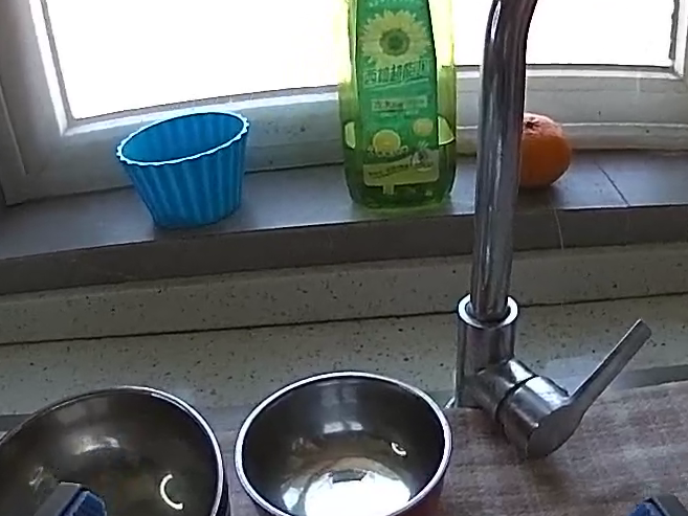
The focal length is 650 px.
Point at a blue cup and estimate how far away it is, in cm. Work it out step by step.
Pixel: (185, 170)
Endpoints: (125, 173), (245, 167)
Size in pixels = sqrt((245 - 125)^2 + (173 - 167)^2) = 120 px
Physical size ≈ 9.7 cm
Distance from the camera = focal length * physical size / size in pixels = 650 * 9.7 / 120 = 52.5 cm
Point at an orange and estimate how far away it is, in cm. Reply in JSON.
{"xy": [541, 151], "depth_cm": 50.0}
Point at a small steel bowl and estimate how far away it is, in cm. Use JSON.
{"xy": [342, 473], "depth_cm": 35.9}
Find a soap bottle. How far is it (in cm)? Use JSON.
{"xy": [395, 60], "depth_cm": 44.1}
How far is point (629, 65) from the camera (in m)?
0.61
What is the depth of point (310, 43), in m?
0.57
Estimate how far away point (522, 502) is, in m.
0.35
